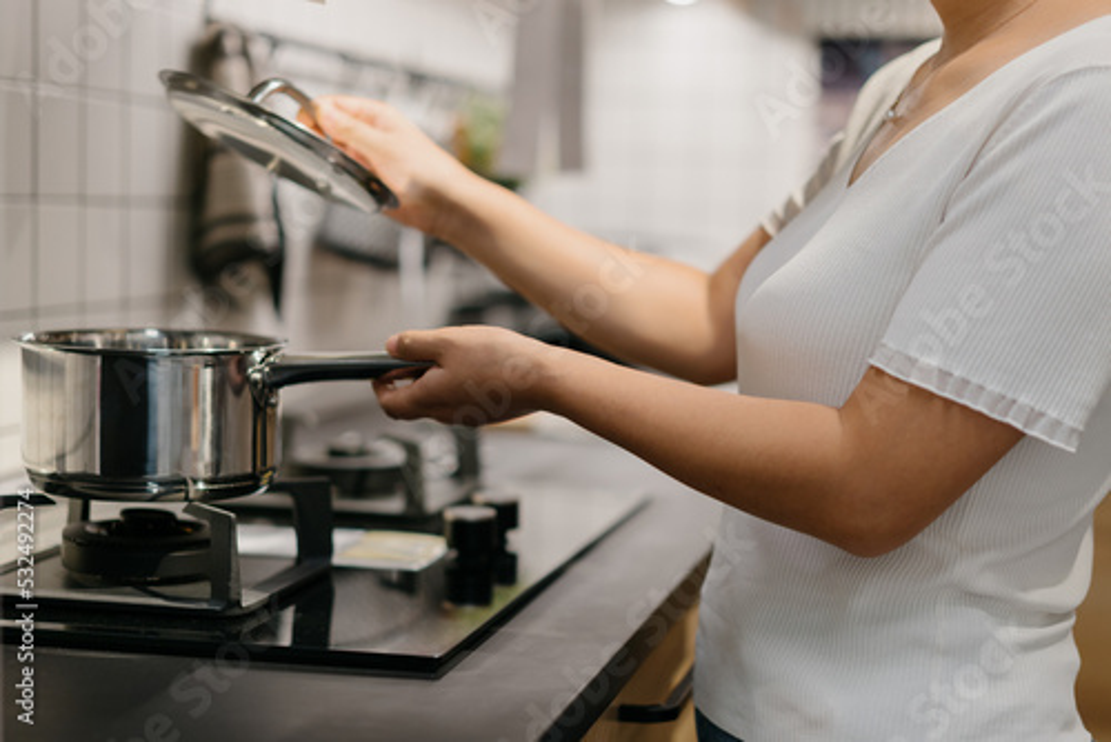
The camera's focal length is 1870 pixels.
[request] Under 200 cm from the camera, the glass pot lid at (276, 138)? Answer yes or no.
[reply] yes
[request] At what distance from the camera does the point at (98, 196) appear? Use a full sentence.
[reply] The distance from the camera to the point at (98, 196) is 168.2 cm.
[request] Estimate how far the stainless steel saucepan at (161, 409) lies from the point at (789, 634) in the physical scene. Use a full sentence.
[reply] The vector from the point at (789, 634) to the stainless steel saucepan at (161, 409) has a length of 44.8 cm.
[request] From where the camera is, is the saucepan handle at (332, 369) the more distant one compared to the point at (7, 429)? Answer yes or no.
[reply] no
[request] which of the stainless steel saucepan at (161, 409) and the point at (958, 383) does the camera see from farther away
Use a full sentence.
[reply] Comparing the point at (958, 383) and the stainless steel saucepan at (161, 409), the more distant object is the stainless steel saucepan at (161, 409).
